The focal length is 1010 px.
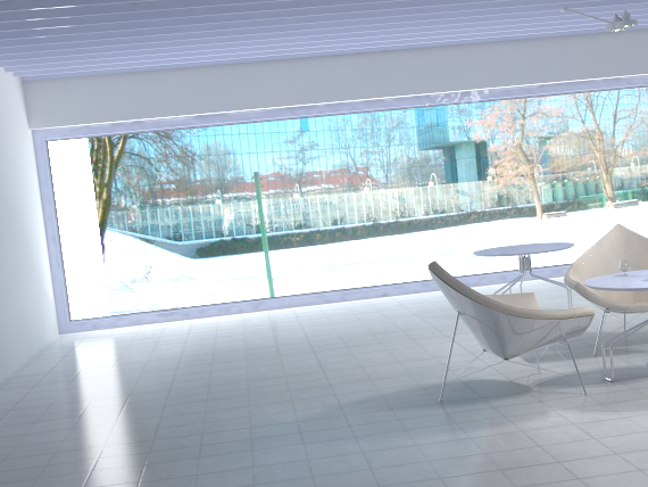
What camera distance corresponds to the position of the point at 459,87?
10.1 m

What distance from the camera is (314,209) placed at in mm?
11868

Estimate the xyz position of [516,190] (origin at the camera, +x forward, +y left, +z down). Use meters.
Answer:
(12.06, -2.32, -0.63)

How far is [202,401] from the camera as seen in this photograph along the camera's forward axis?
608 centimetres

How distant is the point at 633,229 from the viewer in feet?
40.1

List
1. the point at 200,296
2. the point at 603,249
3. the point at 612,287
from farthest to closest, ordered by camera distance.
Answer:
the point at 200,296
the point at 603,249
the point at 612,287

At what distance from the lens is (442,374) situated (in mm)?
6085

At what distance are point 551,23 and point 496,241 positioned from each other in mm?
3322

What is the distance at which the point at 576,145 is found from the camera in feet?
39.7

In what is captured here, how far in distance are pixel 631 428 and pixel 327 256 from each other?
299 inches

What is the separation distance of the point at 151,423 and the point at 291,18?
3600 millimetres

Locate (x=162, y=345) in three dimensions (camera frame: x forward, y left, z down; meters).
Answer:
(8.58, 1.37, 0.86)

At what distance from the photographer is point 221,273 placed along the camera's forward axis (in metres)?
11.8

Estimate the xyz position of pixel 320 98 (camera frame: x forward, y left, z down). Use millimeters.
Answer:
(10032, 34, -1426)

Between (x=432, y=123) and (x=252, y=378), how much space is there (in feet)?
19.8

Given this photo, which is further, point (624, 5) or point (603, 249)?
point (624, 5)

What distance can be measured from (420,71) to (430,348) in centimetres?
393

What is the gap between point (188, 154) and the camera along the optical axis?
11.7 metres

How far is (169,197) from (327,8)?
4714mm

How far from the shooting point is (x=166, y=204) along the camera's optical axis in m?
11.7

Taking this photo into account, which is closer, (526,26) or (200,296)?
(526,26)

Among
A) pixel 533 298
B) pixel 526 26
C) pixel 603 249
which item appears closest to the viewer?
pixel 533 298

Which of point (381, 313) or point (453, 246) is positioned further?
point (453, 246)
